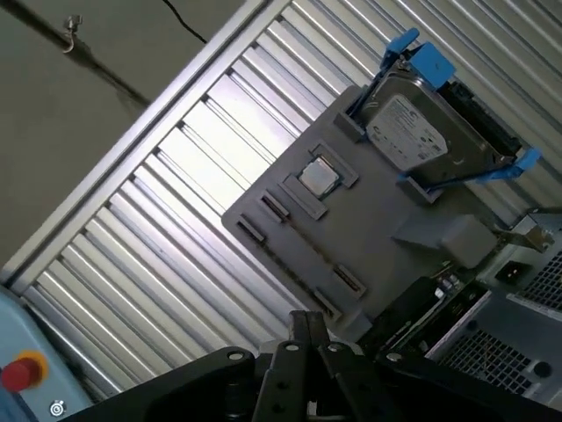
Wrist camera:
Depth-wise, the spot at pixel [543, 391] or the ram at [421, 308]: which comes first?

the spot at pixel [543, 391]

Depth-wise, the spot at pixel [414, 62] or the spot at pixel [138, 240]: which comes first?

the spot at pixel [414, 62]

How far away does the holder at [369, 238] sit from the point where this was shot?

about 14.3 inches

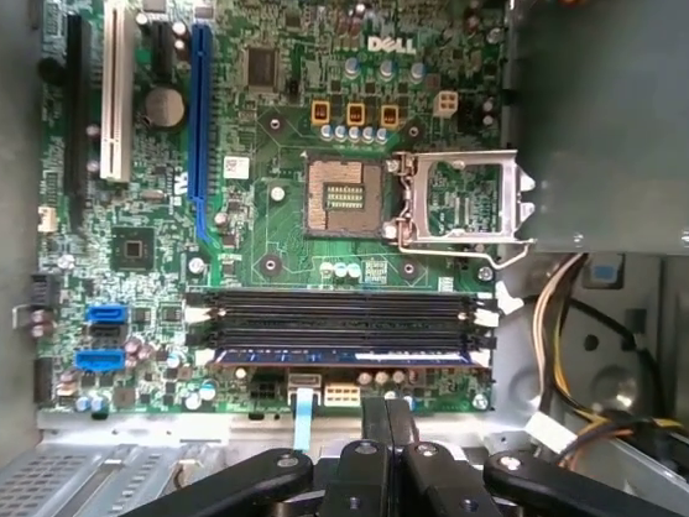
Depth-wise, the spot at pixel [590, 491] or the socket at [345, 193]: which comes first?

the spot at pixel [590, 491]

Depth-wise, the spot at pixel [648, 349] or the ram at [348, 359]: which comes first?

the ram at [348, 359]

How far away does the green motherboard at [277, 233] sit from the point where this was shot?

about 10.3 inches

